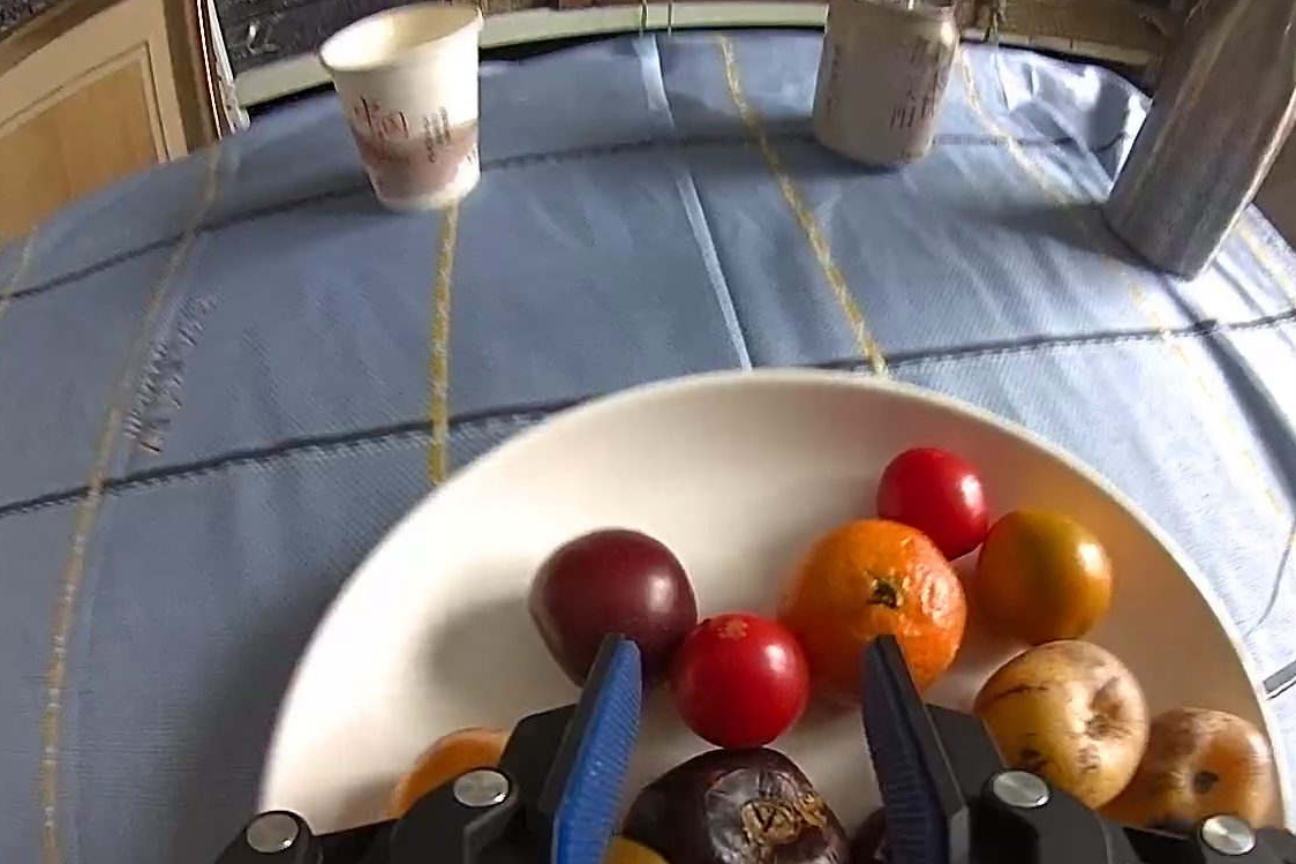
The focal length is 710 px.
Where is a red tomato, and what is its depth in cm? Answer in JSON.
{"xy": [743, 670], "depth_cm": 14.1}
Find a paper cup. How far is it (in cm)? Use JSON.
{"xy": [402, 67], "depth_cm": 22.1}
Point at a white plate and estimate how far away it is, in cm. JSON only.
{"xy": [736, 467], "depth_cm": 19.7}
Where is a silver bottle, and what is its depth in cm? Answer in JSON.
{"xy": [1235, 82], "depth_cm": 23.4}
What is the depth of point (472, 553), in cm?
16.6
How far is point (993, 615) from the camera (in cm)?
17.2
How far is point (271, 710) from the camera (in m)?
0.16
